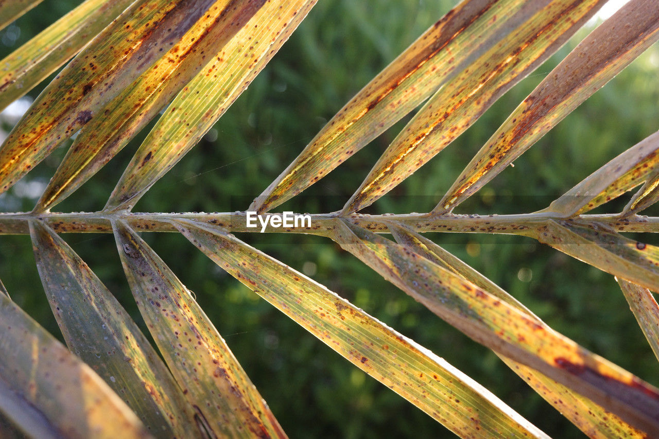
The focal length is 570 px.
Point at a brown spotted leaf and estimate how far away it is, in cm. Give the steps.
Pixel: (193, 345)
Opposite edges: (113, 225), (253, 436)
Size in the image = √((253 - 113)² + (436 - 225)²) = 253 px
True size ≈ 11.5 cm
Depth = focal length · true size / size in the image = 570 · 11.5 / 253 = 25.9 cm
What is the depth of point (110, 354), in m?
0.258
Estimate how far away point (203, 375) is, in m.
0.257
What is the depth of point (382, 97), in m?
0.272
